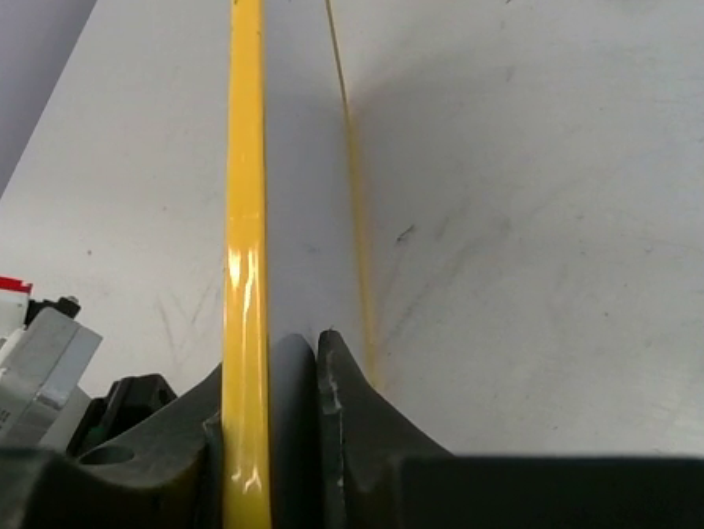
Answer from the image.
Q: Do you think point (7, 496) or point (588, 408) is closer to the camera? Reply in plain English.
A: Point (7, 496) is closer.
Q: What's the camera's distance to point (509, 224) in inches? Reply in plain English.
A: I'd say 14.3 inches.
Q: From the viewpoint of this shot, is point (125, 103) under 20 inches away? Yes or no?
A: No
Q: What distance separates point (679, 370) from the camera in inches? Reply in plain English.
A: Depth: 11.3 inches.
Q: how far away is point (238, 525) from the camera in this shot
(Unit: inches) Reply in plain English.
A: I'd estimate 3.3 inches.
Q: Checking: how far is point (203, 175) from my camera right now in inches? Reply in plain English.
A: 21.2 inches, roughly.
